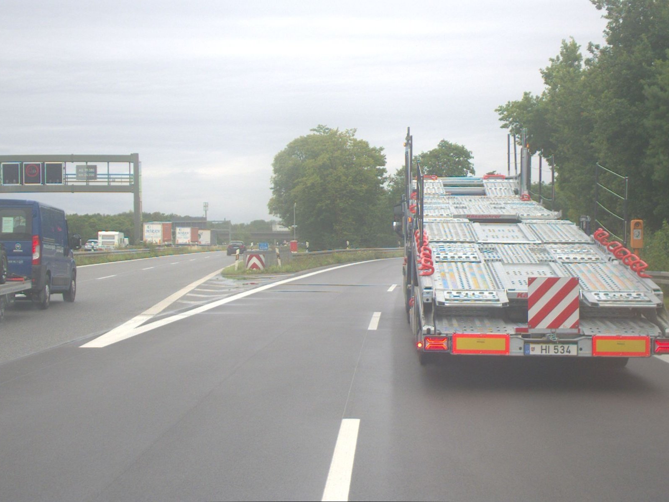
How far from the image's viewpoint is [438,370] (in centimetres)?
1346

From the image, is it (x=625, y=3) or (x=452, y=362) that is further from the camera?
(x=625, y=3)

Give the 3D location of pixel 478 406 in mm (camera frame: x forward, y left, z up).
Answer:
(13417, -1348, -1447)

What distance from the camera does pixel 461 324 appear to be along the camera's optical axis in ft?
48.3

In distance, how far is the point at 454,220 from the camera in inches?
878

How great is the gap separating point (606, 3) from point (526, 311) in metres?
43.8

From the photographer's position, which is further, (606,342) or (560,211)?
(560,211)

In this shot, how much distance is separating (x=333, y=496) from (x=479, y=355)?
5018 mm

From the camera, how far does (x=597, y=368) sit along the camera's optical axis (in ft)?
44.1

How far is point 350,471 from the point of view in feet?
31.6

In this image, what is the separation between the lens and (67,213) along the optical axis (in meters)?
30.8

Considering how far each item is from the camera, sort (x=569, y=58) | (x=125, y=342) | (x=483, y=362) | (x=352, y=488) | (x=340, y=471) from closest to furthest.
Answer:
(x=352, y=488), (x=340, y=471), (x=483, y=362), (x=125, y=342), (x=569, y=58)

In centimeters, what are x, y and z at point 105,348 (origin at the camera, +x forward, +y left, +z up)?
(1975, 316, -134)

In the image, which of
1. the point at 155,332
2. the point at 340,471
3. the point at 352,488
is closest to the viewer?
the point at 352,488

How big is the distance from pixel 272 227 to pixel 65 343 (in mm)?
51919

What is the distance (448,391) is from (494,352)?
573 mm

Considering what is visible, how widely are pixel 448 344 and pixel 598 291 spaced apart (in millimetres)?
1496

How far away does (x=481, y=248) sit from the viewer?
18294 millimetres

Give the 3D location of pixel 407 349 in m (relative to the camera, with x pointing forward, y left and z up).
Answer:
(13.64, -0.70, -0.93)

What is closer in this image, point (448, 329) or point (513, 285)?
point (448, 329)

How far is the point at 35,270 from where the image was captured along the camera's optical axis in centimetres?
2758

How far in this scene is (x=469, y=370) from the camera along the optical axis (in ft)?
44.0

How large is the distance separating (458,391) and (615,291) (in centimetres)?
191
